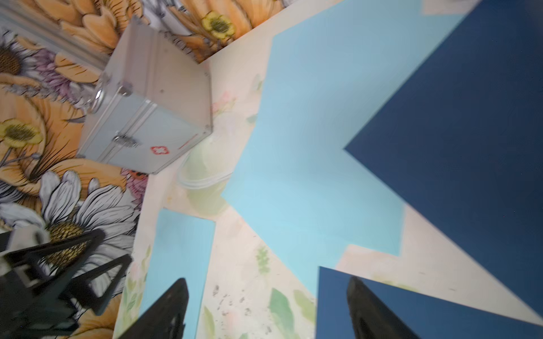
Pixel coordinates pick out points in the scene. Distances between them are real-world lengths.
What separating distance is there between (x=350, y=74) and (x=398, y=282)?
0.704 ft

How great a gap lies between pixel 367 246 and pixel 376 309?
5.12 inches

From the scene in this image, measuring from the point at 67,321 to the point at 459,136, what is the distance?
45.2cm

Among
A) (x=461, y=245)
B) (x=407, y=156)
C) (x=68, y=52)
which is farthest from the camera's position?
(x=68, y=52)

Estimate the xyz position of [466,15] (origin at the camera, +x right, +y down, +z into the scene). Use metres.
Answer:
(0.183, -0.138, 0.175)

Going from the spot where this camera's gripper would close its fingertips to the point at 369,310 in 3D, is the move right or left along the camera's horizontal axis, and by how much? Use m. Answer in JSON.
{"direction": "right", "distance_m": 0.039}

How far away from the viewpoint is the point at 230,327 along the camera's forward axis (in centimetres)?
27.1

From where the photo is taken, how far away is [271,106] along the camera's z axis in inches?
11.99

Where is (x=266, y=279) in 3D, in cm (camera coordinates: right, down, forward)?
(0.0, 12.6, 25.0)

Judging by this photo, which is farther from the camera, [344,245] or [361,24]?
[361,24]

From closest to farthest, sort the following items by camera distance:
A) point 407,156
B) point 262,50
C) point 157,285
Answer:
point 407,156, point 262,50, point 157,285

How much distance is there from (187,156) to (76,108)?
1.076 ft

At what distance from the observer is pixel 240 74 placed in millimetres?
372

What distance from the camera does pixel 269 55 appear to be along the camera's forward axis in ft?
1.085

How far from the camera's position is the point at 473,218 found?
0.148 m

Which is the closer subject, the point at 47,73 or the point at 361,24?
the point at 361,24

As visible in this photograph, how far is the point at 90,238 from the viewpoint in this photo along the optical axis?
0.783ft

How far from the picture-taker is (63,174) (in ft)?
1.524

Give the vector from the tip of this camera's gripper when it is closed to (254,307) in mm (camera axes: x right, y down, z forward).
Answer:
(-17, 111, 158)

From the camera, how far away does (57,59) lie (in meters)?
0.461

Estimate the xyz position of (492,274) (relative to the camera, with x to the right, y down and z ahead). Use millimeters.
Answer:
(163, 65, 137)

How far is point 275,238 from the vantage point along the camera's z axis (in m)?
0.253

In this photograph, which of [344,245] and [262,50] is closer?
[344,245]

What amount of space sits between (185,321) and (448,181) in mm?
412

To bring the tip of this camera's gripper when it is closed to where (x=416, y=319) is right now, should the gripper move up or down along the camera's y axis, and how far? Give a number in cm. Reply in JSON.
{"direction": "down", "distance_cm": 5.8}

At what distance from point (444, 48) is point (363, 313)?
9.18 inches

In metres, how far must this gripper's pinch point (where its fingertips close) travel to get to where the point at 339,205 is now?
0.142
